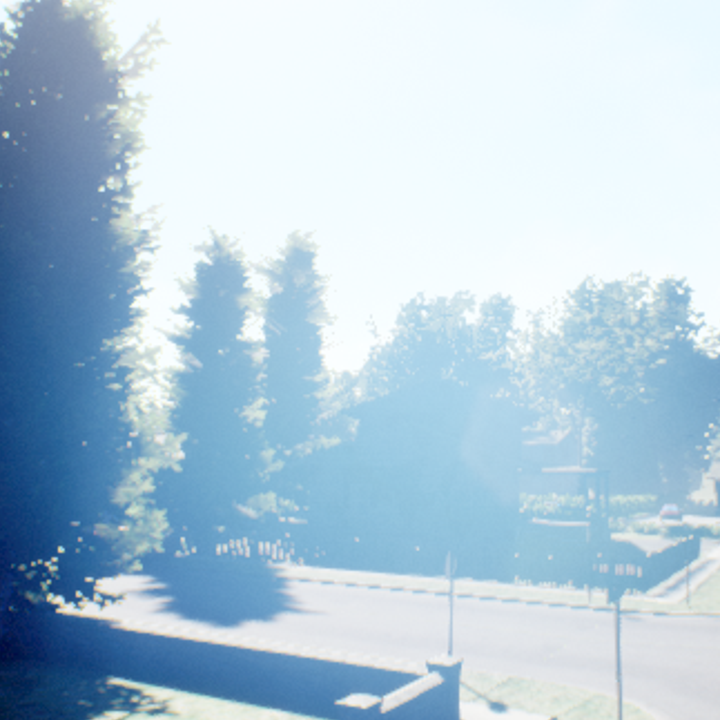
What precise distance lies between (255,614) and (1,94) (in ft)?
49.7

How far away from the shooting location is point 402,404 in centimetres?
4674

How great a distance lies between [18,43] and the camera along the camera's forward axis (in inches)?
688

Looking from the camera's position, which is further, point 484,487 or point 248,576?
point 484,487

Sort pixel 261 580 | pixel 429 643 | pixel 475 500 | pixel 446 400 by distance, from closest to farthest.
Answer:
1. pixel 429 643
2. pixel 261 580
3. pixel 475 500
4. pixel 446 400

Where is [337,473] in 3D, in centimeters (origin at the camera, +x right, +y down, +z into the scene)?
(-84, 561, 3678)

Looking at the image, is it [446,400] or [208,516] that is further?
[446,400]

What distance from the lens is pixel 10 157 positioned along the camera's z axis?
17.0m

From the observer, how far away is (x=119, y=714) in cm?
1287

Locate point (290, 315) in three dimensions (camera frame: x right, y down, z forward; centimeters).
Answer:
(-567, -409, 6460)

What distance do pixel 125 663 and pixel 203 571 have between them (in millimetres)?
15325

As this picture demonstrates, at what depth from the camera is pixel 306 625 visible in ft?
65.4

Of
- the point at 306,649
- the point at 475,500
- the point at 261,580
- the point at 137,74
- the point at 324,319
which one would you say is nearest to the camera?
the point at 306,649

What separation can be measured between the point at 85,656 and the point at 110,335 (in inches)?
280

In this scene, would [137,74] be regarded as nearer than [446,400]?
Yes

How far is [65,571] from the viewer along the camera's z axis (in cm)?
1683

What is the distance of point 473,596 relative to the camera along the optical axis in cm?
2435

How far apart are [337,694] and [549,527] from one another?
116 feet

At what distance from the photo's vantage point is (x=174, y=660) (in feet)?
49.4

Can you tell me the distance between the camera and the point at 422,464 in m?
35.8

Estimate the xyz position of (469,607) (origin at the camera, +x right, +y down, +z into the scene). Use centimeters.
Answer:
(354, 762, 2248)

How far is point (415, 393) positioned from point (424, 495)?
39.3 ft

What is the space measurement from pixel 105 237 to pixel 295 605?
12.3 metres
